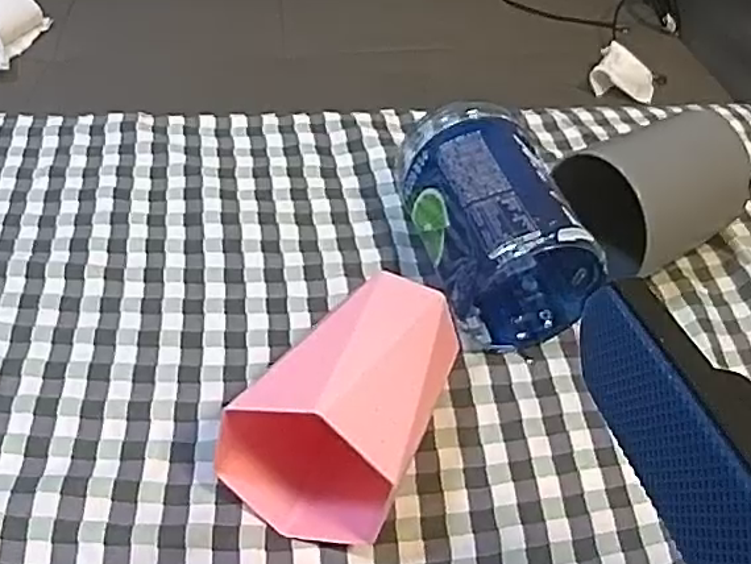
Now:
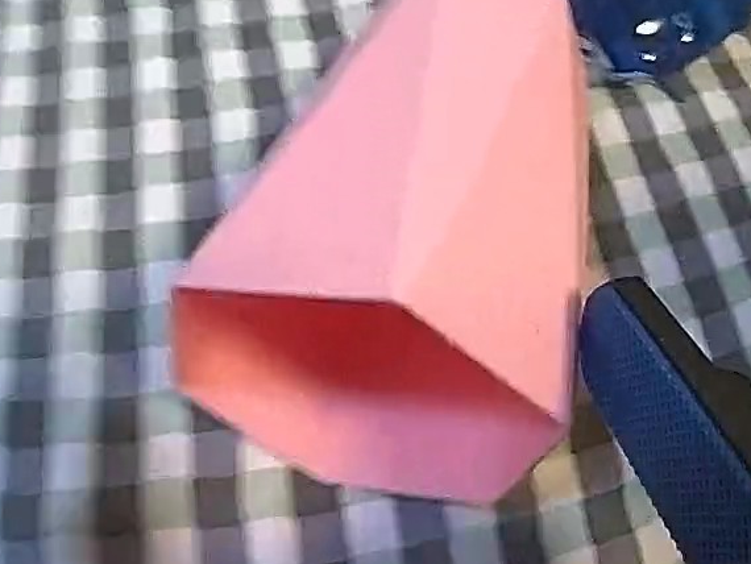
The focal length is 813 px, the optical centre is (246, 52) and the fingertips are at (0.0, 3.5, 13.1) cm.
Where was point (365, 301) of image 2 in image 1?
[307, 417]
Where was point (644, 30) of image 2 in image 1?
[518, 320]
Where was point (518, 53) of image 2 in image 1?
[405, 325]
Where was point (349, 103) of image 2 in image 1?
[316, 343]
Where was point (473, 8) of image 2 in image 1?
[387, 302]
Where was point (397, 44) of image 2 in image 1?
[346, 313]
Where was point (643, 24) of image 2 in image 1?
[518, 316]
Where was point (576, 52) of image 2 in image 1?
[452, 330]
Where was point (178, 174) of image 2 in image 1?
[225, 377]
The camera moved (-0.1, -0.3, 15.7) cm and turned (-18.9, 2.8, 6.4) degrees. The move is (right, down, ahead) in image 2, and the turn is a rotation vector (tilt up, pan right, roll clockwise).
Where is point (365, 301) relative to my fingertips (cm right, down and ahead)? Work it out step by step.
In image 1: (307, 417)
Lens distortion: too large to triangulate
Depth: about 9.9 cm
Right of the camera: about 1.5 cm
Down from the camera: about 3.2 cm
From the fingertips = (right, down, depth) - fingertips = (1.5, 3.2, 9.9) - (0.0, 3.5, 13.1) = (1.5, -0.3, -3.2) cm
Between the fingers? maybe
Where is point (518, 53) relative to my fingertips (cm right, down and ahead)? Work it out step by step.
In image 1: (405, 325)
Lens distortion: large, but it mostly cancels out here
Corrected for the turn = (405, 325) rotated by (18.9, -2.8, -6.4) degrees = (370, 31)
Shift in x = 370 - 518 = -148 px
Pixels from centre = 370 - 246 = 124 px
Depth = (focal length * move right - pixels from centre * move ahead) / shift = (813 * (-0.1) - 124 * 15.7) / (-148) = (-81.3 - 1946.8) / (-148) = -2028.1 / (-148) = 13.7 cm
Right of the camera: about 4.8 cm
Down from the camera: about 0.0 cm
From the fingertips = (right, down, depth) - fingertips = (4.8, 0.0, 13.7) - (0.0, 3.5, 13.1) = (4.8, -3.5, 0.6) cm
Between the fingers? no
